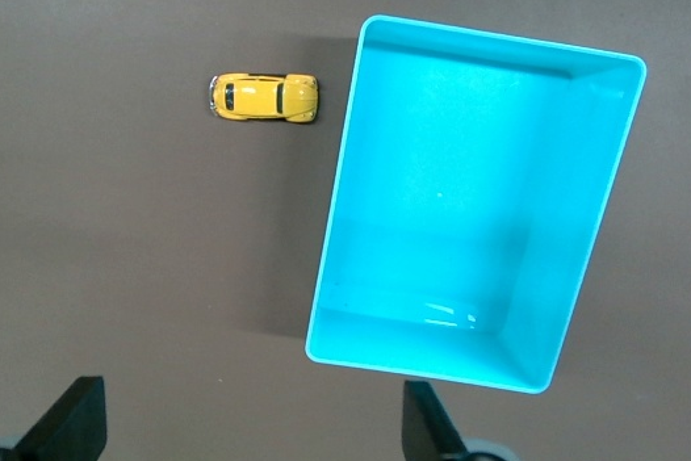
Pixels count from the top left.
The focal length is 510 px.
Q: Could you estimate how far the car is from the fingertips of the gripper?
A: 38.6 cm in a straight line.
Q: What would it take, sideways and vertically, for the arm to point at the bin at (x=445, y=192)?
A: Translate 18.3 cm right and 3.0 cm up.
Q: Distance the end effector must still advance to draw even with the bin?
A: Around 39.7 cm forward.
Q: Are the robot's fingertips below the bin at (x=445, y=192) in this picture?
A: Yes.
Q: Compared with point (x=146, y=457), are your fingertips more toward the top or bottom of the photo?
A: The fingertips are closer to the top edge than point (x=146, y=457).
